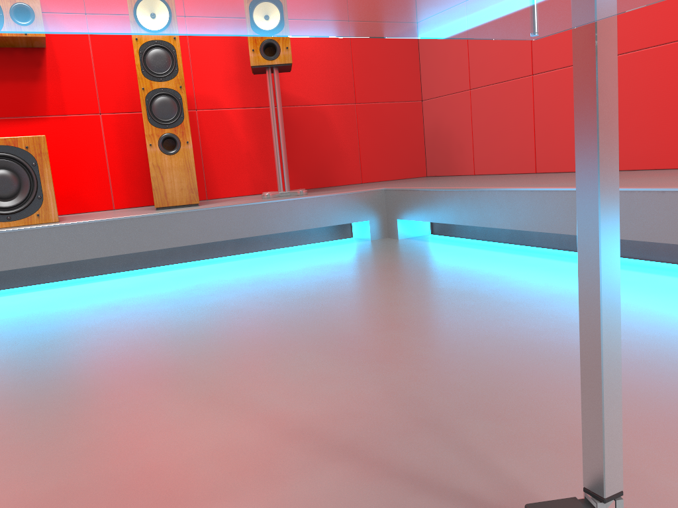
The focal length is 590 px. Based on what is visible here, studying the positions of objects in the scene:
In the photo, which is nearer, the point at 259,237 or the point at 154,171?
the point at 154,171

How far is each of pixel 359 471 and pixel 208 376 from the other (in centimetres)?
50

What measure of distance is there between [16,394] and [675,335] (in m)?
1.31

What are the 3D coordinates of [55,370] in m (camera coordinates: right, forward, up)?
(-0.62, 1.29, -0.25)

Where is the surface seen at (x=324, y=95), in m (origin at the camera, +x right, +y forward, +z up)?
(-0.09, 3.58, 0.97)

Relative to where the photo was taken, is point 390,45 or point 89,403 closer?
point 89,403

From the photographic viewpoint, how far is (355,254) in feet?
8.29

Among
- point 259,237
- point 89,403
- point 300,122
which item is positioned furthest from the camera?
point 300,122

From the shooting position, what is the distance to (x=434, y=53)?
12.1 ft

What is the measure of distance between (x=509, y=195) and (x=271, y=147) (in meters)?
1.73

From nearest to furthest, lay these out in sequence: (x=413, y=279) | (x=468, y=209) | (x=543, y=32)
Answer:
1. (x=543, y=32)
2. (x=413, y=279)
3. (x=468, y=209)

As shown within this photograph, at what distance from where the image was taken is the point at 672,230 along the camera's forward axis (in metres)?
1.59

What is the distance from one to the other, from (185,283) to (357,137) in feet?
6.12

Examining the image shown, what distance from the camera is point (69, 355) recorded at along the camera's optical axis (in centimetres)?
139

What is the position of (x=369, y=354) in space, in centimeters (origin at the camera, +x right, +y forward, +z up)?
(6, 121, -21)

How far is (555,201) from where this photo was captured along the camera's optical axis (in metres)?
1.94

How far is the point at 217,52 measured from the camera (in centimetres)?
327

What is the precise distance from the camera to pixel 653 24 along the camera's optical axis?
2.39 m

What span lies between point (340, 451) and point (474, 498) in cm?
21

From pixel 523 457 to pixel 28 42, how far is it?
292 cm

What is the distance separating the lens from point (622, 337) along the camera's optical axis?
1.18 m

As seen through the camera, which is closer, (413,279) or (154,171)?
(413,279)

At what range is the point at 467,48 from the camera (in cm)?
341
